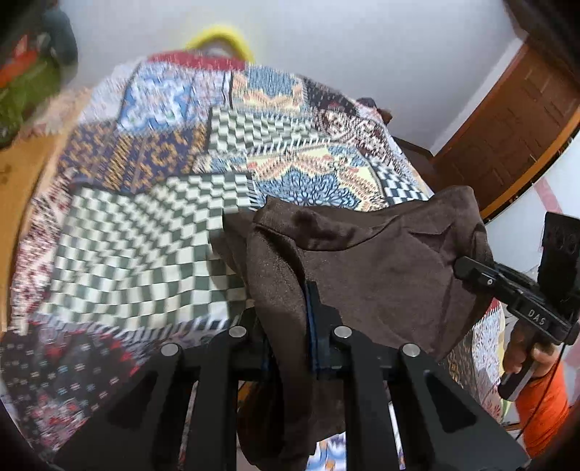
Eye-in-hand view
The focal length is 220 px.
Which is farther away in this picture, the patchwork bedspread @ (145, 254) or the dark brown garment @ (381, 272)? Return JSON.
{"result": "patchwork bedspread"}
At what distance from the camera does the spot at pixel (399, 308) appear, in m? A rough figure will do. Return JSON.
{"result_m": 0.15}
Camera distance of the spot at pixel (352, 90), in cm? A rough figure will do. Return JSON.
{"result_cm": 124}
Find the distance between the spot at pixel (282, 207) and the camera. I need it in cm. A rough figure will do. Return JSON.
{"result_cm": 16}
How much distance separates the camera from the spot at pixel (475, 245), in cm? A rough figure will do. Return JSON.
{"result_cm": 16}
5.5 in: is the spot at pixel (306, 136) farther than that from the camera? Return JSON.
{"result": true}
